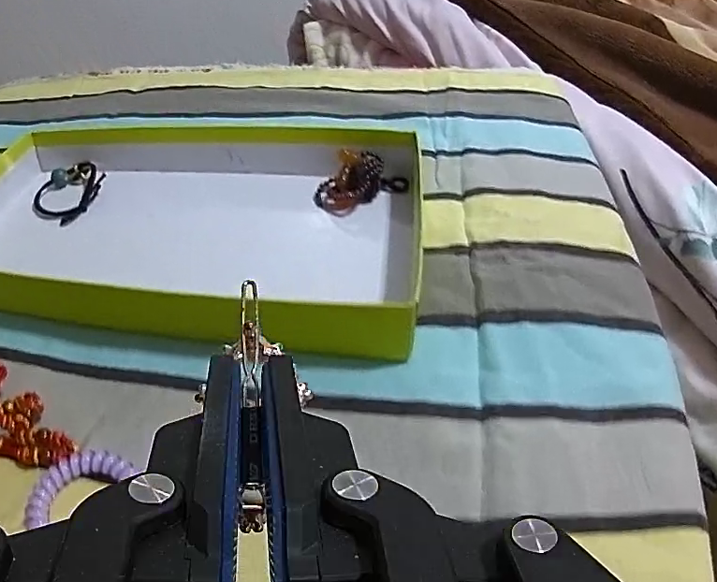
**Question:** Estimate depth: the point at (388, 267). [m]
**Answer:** 0.297m.

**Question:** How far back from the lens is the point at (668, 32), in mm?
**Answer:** 625mm.

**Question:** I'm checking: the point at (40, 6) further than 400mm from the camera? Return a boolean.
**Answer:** True

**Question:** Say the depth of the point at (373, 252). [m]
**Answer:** 0.305m.

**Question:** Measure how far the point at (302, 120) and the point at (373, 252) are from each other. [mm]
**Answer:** 161mm.

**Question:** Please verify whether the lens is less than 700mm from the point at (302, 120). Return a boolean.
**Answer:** True

